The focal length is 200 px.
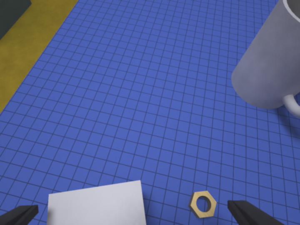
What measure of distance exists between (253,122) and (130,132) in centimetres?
13.2

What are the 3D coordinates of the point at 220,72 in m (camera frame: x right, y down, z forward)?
(0.088, -0.050, 0.246)

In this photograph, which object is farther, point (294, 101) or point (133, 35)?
point (133, 35)

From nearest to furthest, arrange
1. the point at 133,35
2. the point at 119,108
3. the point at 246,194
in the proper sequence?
the point at 246,194
the point at 119,108
the point at 133,35

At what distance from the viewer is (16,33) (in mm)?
1133

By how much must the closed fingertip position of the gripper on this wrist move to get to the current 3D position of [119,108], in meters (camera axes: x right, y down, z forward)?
(-0.025, -0.053, 0.110)

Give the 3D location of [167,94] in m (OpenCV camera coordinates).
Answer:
(0.020, -0.020, 0.225)

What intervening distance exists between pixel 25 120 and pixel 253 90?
237 mm

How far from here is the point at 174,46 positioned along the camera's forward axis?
0.26 meters

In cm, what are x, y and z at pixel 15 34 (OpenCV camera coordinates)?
(-76.3, -44.0, 112.6)

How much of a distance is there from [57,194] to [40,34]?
49.85 inches

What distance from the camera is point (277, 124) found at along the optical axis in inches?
8.48

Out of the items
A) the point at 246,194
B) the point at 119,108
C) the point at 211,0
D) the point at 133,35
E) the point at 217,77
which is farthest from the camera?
the point at 211,0

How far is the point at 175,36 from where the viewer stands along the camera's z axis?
0.27 metres

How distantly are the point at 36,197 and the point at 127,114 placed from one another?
10.9 centimetres

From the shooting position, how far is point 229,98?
0.23 meters

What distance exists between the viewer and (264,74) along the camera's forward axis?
18.9 centimetres

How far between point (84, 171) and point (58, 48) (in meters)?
0.16

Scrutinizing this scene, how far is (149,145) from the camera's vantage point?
0.20 meters

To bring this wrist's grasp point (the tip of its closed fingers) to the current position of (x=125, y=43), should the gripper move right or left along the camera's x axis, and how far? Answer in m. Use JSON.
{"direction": "left", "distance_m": 0.023}

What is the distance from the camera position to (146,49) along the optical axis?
0.842 ft

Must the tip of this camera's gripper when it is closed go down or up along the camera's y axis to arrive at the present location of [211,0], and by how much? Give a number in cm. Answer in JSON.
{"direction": "up", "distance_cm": 22.6}

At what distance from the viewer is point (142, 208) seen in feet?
0.39

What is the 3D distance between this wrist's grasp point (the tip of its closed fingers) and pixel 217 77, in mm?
188

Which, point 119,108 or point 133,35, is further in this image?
point 133,35

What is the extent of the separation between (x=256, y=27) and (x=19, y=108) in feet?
1.07
